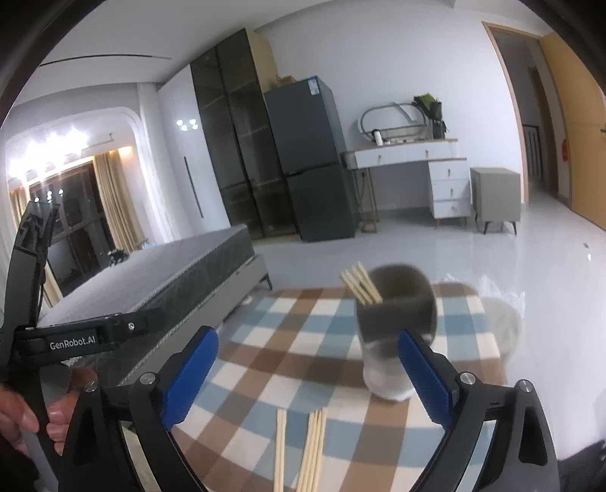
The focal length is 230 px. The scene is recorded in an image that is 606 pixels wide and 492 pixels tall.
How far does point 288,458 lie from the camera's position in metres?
0.241

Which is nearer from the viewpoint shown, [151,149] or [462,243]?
[462,243]

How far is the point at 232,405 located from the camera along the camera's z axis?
1.143 ft

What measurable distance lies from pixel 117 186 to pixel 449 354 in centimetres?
486.8

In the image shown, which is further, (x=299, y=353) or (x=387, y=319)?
(x=299, y=353)

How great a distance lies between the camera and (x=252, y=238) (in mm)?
2408

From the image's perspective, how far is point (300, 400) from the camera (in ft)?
1.112

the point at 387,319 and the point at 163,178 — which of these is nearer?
the point at 387,319

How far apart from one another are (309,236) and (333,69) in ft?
5.589

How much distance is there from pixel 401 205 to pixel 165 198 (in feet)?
8.665

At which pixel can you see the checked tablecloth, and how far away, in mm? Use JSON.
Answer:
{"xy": [287, 341], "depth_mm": 488}

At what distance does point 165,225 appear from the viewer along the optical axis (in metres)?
2.452

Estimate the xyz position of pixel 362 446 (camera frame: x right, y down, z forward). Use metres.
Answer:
(0.073, 0.249, 0.240)

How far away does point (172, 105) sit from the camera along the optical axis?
1.940 m

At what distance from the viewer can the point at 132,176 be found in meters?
3.081

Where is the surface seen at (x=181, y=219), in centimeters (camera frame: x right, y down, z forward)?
(-155.7, -52.9, 251.9)

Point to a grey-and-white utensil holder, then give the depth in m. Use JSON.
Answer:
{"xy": [394, 314], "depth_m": 0.297}

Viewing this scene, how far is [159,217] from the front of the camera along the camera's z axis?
2.459 meters

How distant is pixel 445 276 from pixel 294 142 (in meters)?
1.460
